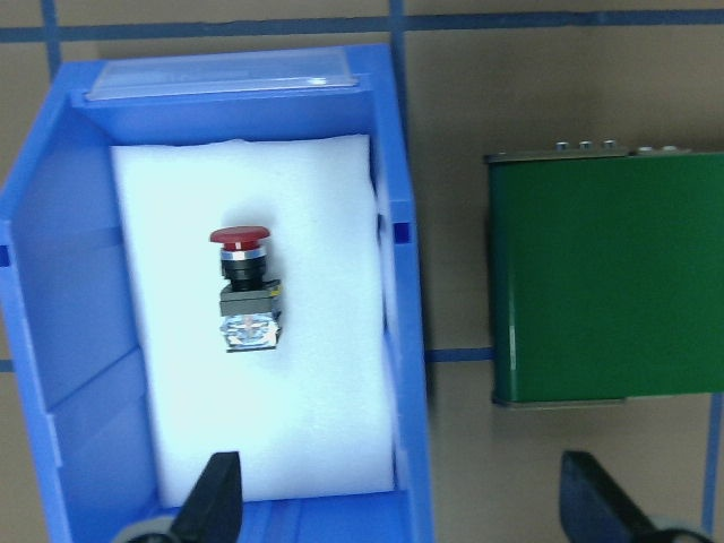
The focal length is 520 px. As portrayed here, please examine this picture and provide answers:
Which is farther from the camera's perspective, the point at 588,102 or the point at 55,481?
the point at 588,102

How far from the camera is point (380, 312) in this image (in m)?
0.36

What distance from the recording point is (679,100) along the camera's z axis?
1.226 feet

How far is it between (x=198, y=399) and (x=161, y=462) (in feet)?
0.18

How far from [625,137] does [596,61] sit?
5.7 cm

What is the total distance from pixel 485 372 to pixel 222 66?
0.28 metres

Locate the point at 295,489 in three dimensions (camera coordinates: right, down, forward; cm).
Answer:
(-5.0, 15.6, 37.9)

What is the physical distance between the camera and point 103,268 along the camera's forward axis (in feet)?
1.08

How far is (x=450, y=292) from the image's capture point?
0.39m

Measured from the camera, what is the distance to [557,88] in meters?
0.37

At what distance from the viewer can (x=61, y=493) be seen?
271 mm

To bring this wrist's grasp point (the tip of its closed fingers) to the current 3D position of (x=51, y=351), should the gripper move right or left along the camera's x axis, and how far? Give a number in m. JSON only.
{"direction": "left", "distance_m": 0.175}

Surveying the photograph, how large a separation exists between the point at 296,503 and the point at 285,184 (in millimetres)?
227

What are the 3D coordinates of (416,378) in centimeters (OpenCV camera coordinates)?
(2.6, 5.2, 25.9)

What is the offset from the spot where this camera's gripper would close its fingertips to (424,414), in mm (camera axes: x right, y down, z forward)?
(17, 13, 102)

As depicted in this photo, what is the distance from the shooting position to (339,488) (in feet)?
1.24

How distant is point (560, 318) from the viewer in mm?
326

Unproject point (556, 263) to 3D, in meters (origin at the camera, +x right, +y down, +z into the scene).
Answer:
(0.117, -0.007, 0.321)

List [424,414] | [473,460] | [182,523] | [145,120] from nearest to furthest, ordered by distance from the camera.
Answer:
[182,523] → [424,414] → [145,120] → [473,460]

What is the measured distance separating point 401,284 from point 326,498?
20.9cm

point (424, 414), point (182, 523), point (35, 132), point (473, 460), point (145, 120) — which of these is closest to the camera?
point (182, 523)

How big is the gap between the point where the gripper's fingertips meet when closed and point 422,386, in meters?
0.10

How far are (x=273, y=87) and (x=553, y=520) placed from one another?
0.39 meters

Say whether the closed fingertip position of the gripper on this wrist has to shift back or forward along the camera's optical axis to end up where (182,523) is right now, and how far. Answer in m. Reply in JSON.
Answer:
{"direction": "back", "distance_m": 0.049}

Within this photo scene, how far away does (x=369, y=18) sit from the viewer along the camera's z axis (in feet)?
1.19

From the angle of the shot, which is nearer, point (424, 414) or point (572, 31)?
point (424, 414)

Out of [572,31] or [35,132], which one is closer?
[35,132]
